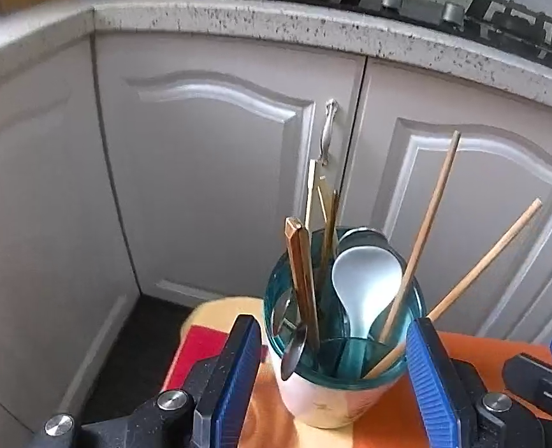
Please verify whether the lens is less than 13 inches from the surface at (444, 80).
nope

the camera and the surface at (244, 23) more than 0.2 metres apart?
yep

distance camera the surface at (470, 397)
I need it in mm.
About 78 millimetres from the camera.

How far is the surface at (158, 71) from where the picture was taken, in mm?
That's 577 millimetres.

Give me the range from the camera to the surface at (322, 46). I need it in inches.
Looks like 18.8 inches.

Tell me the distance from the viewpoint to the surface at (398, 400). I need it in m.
The depth is 0.341 metres.

